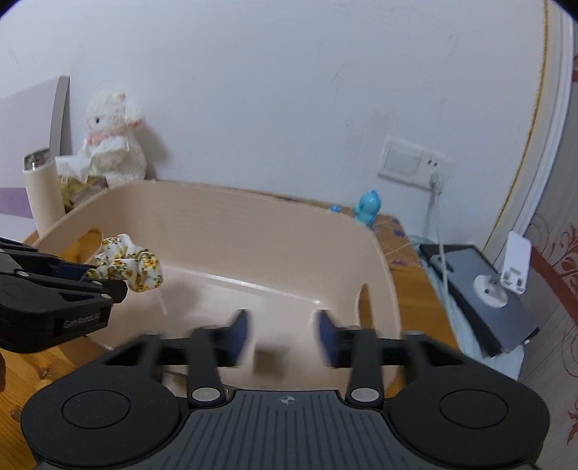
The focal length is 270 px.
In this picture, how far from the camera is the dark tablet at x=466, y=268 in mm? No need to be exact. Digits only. 524
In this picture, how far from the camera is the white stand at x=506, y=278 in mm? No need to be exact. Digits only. 387
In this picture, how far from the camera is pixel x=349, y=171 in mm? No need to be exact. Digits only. 553
